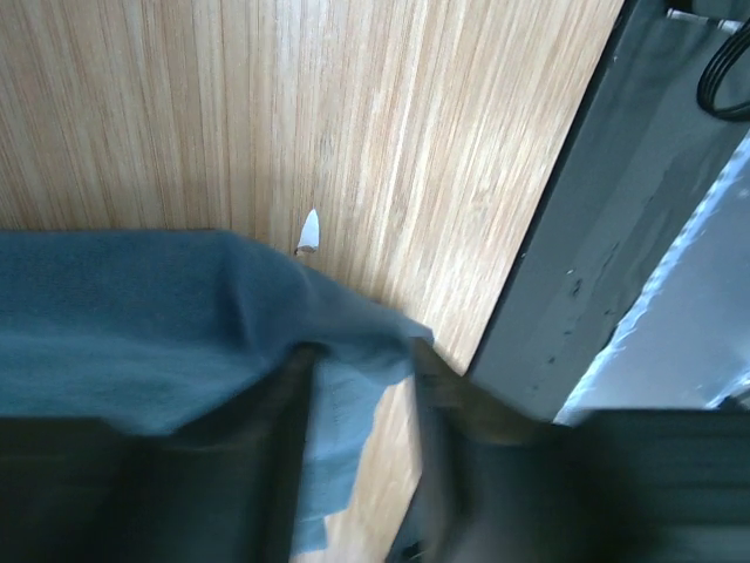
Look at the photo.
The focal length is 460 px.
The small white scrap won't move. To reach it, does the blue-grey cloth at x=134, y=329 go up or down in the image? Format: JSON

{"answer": "up"}

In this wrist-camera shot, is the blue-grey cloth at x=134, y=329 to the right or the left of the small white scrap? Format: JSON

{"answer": "left"}

